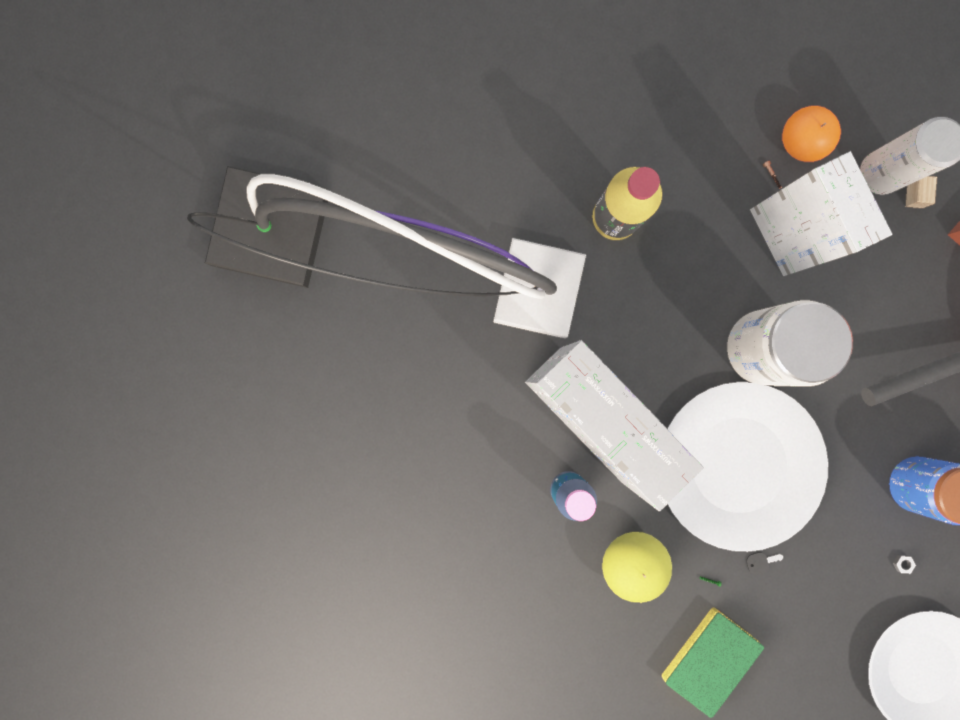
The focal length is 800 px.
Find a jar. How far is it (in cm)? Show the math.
Location: (790, 344)
Edge pixels: (790, 303), (790, 385)
Size in the image = 385 - 303 = 82 px
Actual size: about 8.6 cm
Depth = focal length * actual size / size in the image = 800 * 8.6 / 82 = 83.9 cm
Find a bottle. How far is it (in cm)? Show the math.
Location: (573, 496)
Edge pixels: (559, 510), (586, 483)
Size in the image = sqrt((586 - 559)^2 + (510 - 483)^2) = 38 px
Actual size: about 4.1 cm
Depth = focal length * actual size / size in the image = 800 * 4.1 / 38 = 86.3 cm
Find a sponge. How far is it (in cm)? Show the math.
Location: (712, 662)
Edge pixels: (685, 698), (739, 626)
Size in the image = sqrt((739 - 685)^2 + (698 - 626)^2) = 90 px
Actual size: about 10.6 cm
Depth = focal length * actual size / size in the image = 800 * 10.6 / 90 = 94.2 cm
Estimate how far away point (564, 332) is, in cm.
93.7
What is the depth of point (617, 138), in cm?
97.3
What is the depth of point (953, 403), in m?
0.965
